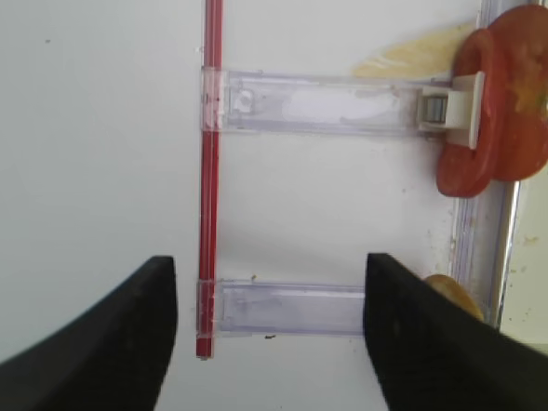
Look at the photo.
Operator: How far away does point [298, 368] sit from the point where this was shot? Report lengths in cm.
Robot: 32.3
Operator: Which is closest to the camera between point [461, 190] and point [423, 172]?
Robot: point [461, 190]
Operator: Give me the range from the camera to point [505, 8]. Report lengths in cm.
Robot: 27.1
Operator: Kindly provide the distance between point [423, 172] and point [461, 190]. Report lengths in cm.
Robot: 4.2
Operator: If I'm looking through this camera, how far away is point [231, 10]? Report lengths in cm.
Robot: 26.9
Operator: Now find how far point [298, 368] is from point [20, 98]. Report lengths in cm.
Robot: 25.2
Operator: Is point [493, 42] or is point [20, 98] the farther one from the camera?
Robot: point [20, 98]
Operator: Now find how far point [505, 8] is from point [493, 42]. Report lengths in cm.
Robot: 5.1
